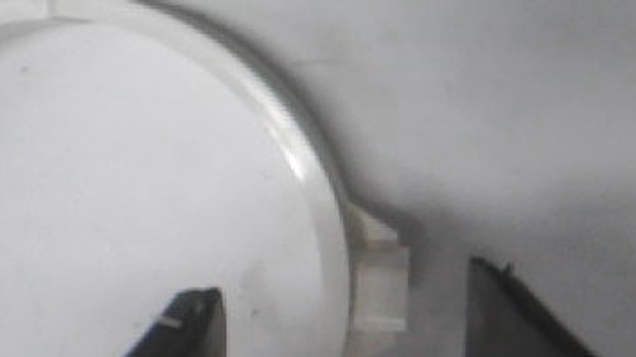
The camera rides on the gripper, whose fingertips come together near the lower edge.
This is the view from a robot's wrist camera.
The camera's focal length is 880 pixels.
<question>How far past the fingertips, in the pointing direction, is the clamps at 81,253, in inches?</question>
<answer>3.1 inches.</answer>
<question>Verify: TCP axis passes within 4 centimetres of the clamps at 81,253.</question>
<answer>No.</answer>
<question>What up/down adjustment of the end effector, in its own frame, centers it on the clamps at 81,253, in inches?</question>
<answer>Down: 1.2 inches.</answer>
